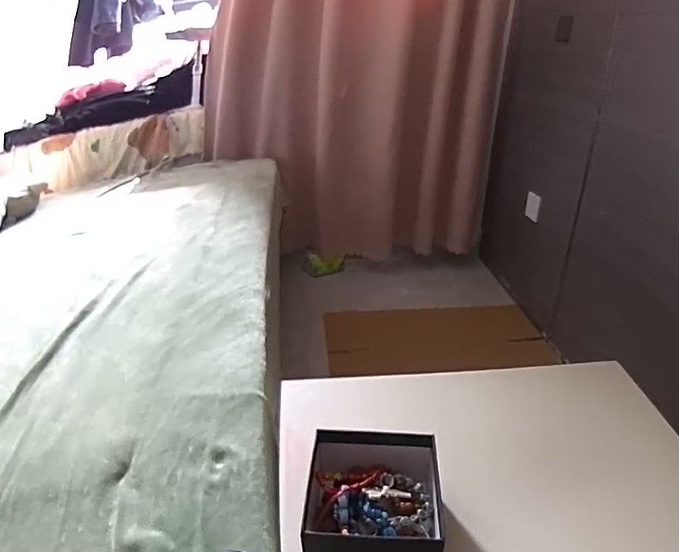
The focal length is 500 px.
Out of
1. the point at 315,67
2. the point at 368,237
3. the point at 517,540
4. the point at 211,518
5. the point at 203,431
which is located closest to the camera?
the point at 517,540

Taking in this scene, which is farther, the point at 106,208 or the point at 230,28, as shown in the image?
the point at 230,28

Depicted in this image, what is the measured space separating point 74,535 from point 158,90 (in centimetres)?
173.7

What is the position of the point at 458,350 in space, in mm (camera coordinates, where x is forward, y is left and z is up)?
(1407, -342, -212)

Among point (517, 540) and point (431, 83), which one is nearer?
point (517, 540)

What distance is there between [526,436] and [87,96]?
2.085 meters

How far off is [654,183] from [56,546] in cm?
119.1

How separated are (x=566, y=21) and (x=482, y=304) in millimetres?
997

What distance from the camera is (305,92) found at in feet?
5.566

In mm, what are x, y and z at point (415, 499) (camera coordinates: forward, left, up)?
(363, -56, -173)

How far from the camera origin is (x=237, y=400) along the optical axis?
543 mm

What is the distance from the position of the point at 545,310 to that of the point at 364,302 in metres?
0.591

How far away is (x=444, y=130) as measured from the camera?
174.2 cm

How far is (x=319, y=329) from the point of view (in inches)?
60.33

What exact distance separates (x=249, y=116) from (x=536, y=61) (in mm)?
979

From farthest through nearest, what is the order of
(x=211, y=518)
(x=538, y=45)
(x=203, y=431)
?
1. (x=538, y=45)
2. (x=203, y=431)
3. (x=211, y=518)

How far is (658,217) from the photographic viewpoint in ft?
3.046

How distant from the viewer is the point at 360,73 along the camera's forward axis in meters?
1.641

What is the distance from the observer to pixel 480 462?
440 millimetres

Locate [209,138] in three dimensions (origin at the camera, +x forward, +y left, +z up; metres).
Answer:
(1.754, 0.483, 0.511)

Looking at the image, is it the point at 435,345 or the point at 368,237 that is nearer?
the point at 435,345

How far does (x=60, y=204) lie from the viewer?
4.942 ft

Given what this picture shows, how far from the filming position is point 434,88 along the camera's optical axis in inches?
65.99
